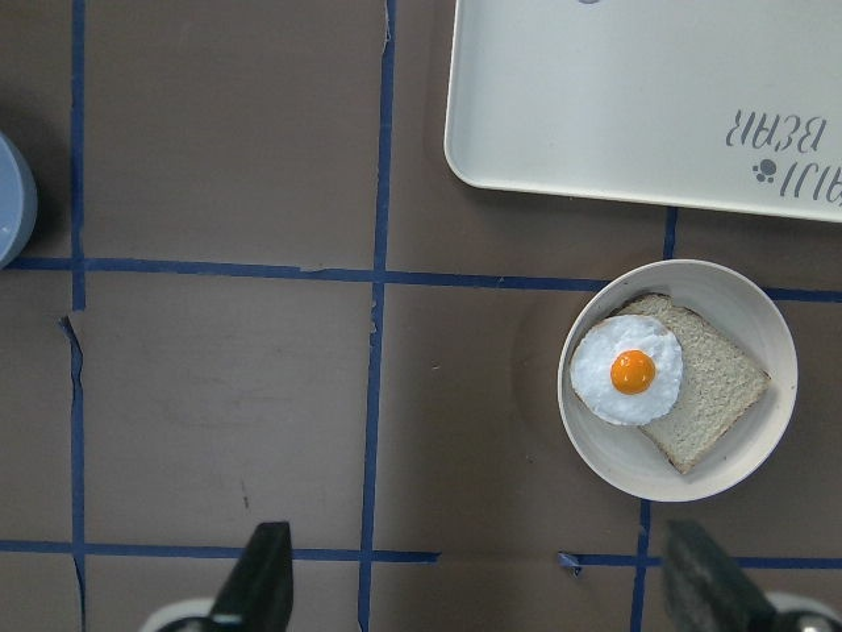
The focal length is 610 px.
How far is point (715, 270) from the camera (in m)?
0.486
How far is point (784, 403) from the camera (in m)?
0.503
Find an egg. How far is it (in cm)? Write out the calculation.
Position in the image: (626, 368)
Edge pixels: (570, 369), (682, 369)
Apparent size = 682 - 570 = 112 px
Physical size ~ 9.1 cm
Depth = focal length * physical size / apparent size = 610 * 9.1 / 112 = 49.6 cm
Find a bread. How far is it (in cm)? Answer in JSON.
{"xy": [724, 382], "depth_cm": 50.3}
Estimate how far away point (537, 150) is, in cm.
49.6
